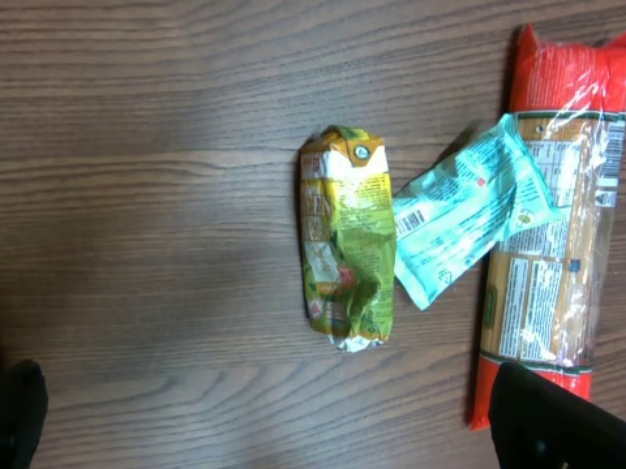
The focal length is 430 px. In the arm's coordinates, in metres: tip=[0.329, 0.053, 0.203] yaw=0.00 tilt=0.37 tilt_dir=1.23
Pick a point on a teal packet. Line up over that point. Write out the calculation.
Teal packet: at (477, 199)
Where the gripper would land: (223, 249)
Error right in the picture: about 0.174 m
Error up in the picture: about 0.039 m
Picture right, in the arm's axes = (cos(yaw), sin(yaw)) = (cos(0.00), sin(0.00)) = (1.000, 0.000)
Picture up, in the arm's axes = (-sin(yaw), cos(yaw)) = (0.000, 1.000)
Move = error right * picture right + error up * picture up = 0.174 * (1.000, 0.000) + 0.039 * (0.000, 1.000) = (0.174, 0.039) m
Target = tip + move = (0.329, 0.053) + (0.174, 0.039) = (0.503, 0.092) m
Distance to move = sqrt(0.174^2 + 0.039^2) = 0.178 m
Lined up already (within 0.02 m)? 0.178 >= 0.02, so no
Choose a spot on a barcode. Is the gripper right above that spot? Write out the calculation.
Barcode: at (408, 223)
Where the gripper would land: (223, 249)
Error right in the picture: about 0.130 m
Error up in the picture: about 0.021 m
Picture right, in the arm's axes = (cos(yaw), sin(yaw)) = (cos(0.00), sin(0.00)) = (1.000, 0.000)
Picture up, in the arm's axes = (-sin(yaw), cos(yaw)) = (0.000, 1.000)
Move = error right * picture right + error up * picture up = 0.130 * (1.000, 0.000) + 0.021 * (0.000, 1.000) = (0.130, 0.021) m
Target = tip + move = (0.329, 0.053) + (0.130, 0.021) = (0.459, 0.074) m
Distance to move = sqrt(0.130^2 + 0.021^2) = 0.132 m
Lined up (within 0.02 m)? 0.132 >= 0.02, so no
